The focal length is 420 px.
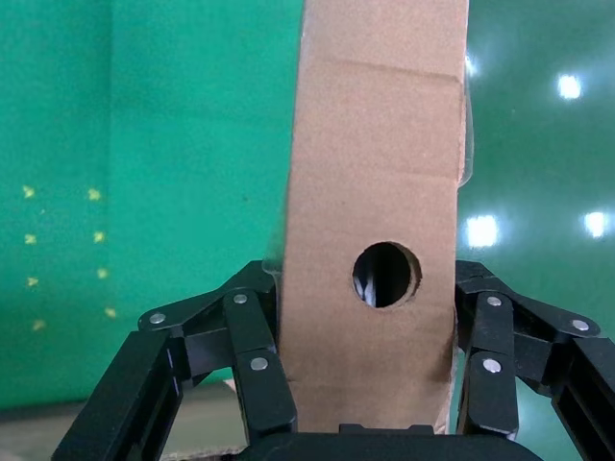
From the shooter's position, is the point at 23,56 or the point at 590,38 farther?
the point at 590,38

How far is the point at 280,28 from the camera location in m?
0.702

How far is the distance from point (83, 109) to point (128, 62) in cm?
9.6

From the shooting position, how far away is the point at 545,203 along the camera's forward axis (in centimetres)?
74.8

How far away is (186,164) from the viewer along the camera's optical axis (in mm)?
618

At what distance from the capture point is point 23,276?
0.533 meters

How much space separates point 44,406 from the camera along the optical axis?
20.34 inches

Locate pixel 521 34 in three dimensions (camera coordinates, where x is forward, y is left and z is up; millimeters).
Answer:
(785, -417, 384)

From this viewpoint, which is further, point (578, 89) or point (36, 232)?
point (578, 89)

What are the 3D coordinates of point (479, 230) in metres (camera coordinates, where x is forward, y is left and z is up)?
(0.717, -0.305, 0.001)

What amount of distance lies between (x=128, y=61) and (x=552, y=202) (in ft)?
2.466

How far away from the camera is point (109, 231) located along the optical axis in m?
0.570

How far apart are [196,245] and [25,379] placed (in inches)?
9.82

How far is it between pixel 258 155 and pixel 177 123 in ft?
0.401

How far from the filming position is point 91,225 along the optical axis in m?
0.566

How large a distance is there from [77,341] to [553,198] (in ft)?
2.628

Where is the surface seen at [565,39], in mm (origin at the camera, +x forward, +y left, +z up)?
(803, -520, 385)

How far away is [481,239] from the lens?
715 mm

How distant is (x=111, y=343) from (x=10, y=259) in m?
0.156

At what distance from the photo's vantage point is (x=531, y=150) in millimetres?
756
